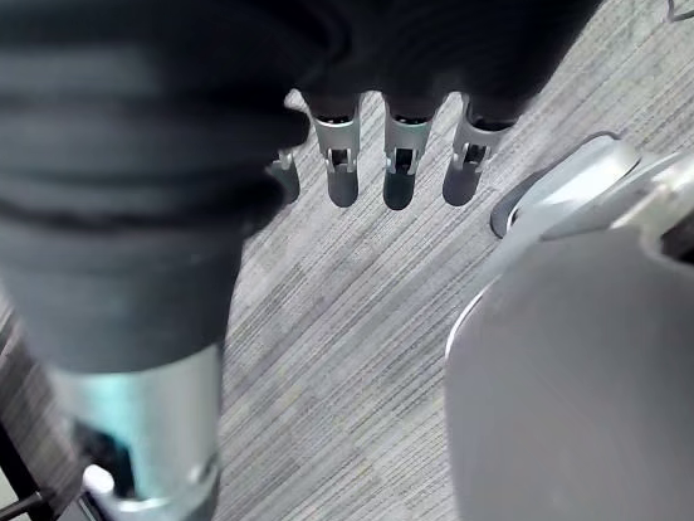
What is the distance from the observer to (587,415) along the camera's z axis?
0.371 feet

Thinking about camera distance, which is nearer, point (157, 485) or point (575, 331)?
point (157, 485)

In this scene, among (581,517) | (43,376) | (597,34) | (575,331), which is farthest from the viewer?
(43,376)

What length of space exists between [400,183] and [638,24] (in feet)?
1.816

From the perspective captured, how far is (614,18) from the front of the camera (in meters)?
0.503

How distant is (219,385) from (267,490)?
77.0cm

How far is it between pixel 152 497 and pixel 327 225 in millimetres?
574

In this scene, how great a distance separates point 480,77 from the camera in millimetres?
77

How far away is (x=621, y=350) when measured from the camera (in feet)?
0.378

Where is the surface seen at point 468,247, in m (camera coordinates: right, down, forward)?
(0.178, -0.019, 0.565)

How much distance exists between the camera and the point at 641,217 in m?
0.163

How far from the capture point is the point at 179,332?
61mm

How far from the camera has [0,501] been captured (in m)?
0.821

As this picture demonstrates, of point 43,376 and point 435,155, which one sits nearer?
point 435,155

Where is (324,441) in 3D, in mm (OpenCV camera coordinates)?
(-39, 319, 665)

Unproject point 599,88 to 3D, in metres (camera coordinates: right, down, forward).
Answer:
(0.333, -0.227, 0.514)

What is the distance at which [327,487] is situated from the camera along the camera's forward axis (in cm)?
67.1

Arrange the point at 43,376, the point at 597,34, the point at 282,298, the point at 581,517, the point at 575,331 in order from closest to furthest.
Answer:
the point at 581,517 < the point at 575,331 < the point at 597,34 < the point at 282,298 < the point at 43,376

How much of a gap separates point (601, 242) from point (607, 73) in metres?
0.482

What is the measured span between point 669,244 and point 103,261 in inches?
7.31

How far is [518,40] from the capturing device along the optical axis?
0.067m

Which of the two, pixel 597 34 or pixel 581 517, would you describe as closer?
pixel 581 517

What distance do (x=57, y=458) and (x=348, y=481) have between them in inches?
28.94
